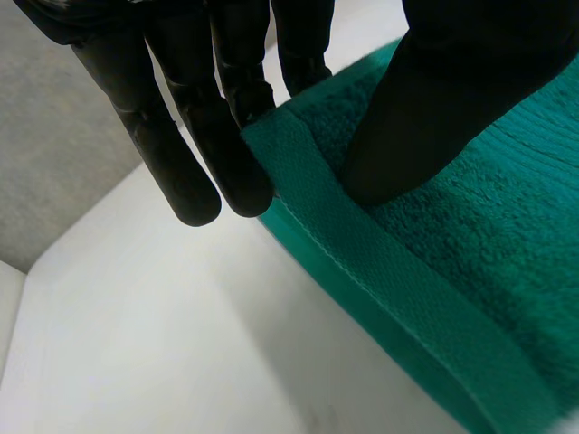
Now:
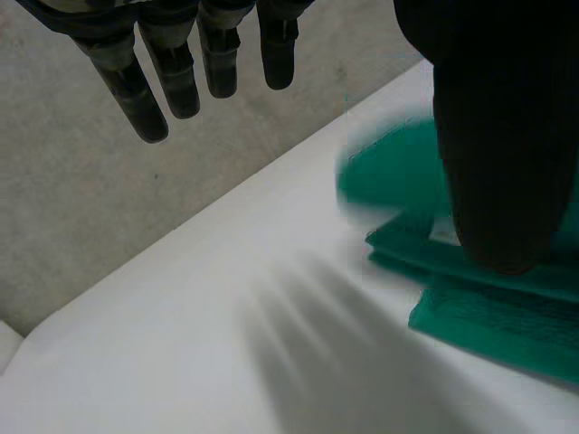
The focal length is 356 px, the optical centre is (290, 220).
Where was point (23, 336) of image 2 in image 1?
[26, 273]
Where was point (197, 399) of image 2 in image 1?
[273, 265]
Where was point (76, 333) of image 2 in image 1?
[91, 253]
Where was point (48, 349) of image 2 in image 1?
[64, 274]
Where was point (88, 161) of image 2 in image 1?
[54, 69]
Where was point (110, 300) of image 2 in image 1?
[118, 218]
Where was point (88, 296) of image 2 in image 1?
[87, 221]
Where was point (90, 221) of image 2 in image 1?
[70, 140]
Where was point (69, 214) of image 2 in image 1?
[45, 134]
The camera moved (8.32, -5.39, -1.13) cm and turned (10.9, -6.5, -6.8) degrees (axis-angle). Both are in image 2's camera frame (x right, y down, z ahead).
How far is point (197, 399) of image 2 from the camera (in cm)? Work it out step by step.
In image 1: (273, 265)
Lens distortion: small
Without the rotation = (273, 265) rotated by (-10.9, 6.5, 6.8) degrees = (304, 336)
Parallax in x = 304 - 197 = 107 px
Pixels from centre = 304 - 290 = 14 px
Depth = (focal length × move right - pixels from centre × move ahead) / parallax = (356 × 8.32 - 14 × (-1.13)) / 107 = (2961.92 - (-15.82)) / 107 = 2977.74 / 107 = 27.8 cm
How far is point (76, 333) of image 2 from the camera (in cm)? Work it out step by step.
In image 1: (91, 253)
Lens distortion: small
Without the rotation = (91, 253) rotated by (-10.9, 6.5, 6.8) degrees = (130, 298)
Parallax in x = 130 - 76 = 54 px
Pixels from centre = 130 - 290 = -160 px
Depth = (focal length × move right - pixels from centre × move ahead) / parallax = (356 × 8.32 - (-160) × (-1.13)) / 54 = (2961.92 - 180.8) / 54 = 2781.12 / 54 = 51.5 cm
